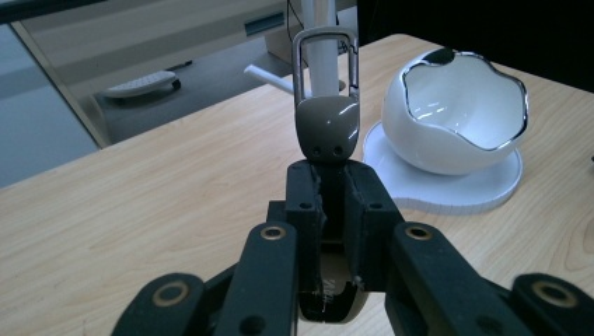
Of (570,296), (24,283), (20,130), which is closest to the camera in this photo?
(570,296)

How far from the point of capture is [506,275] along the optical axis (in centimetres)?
25.0

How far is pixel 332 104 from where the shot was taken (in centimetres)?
9.8

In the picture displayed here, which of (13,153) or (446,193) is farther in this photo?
(13,153)

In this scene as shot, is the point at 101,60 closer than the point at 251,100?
No

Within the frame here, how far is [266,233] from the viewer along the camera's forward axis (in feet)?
0.241

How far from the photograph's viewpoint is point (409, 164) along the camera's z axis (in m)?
0.336

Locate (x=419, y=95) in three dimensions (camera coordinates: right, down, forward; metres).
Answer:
(0.139, -0.082, 0.345)

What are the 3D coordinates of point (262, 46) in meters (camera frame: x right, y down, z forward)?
(-0.255, -0.896, 2.238)

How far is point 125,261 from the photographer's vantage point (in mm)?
300

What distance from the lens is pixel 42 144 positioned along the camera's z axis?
1230mm

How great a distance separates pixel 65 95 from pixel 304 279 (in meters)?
1.474

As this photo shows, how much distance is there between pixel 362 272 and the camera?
0.084 metres

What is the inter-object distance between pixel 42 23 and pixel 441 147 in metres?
1.379

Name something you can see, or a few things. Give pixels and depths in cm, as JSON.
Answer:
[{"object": "key fob", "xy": [327, 129], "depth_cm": 10.3}, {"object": "white bowl", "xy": [454, 116], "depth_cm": 34.9}]

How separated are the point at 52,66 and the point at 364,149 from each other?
131.5 cm

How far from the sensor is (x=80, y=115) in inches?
49.34
